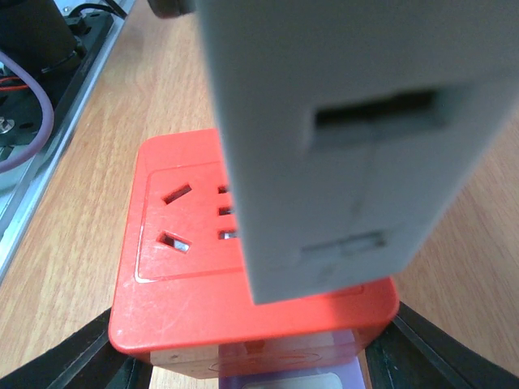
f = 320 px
The move that takes the tool tip to the socket at [195, 275], in its own frame, is 1 in left, 1 in up and 1 in back.
